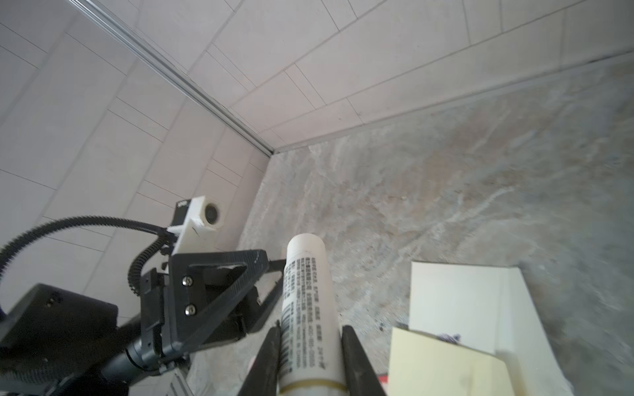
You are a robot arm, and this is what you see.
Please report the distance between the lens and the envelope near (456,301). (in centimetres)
roughly 29.4 centimetres
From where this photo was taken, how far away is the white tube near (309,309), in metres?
roughly 0.088 metres
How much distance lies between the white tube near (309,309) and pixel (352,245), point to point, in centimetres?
roughly 35.9 centimetres
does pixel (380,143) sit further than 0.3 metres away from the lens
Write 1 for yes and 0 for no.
1
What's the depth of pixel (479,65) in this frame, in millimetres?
roughly 369 millimetres
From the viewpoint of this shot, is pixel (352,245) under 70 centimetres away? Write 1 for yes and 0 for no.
1
